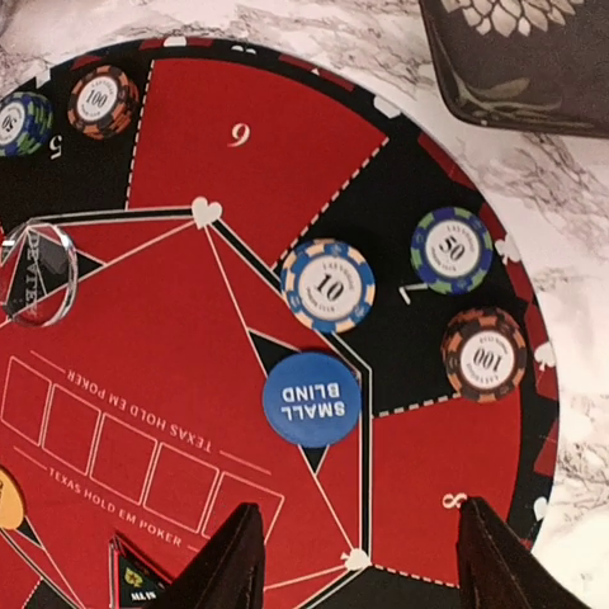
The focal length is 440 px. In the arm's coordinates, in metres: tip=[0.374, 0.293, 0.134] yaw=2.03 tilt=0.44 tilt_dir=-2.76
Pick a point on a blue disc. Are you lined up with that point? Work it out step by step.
Blue disc: at (312, 396)
Where the gripper would land: (351, 405)
Gap right in the picture ≈ -0.019 m
Gap up in the picture ≈ 0.005 m
Picture right, in the arm's axes = (cos(yaw), sin(yaw)) = (cos(2.03), sin(2.03)) = (-0.443, 0.896)
Picture up, in the arm's axes = (-sin(yaw), cos(yaw)) = (-0.896, -0.443)
Move = gap right × picture right + gap up × picture up = -0.019 × (-0.443, 0.896) + 0.005 × (-0.896, -0.443) = (0.004, -0.019) m
Target = tip + move = (0.374, 0.293) + (0.004, -0.019) = (0.378, 0.274) m
Length of the move = √(0.004² + (-0.019)²) = 0.019 m
Lined up (within 0.02 m)? 0.019 < 0.02, so yes
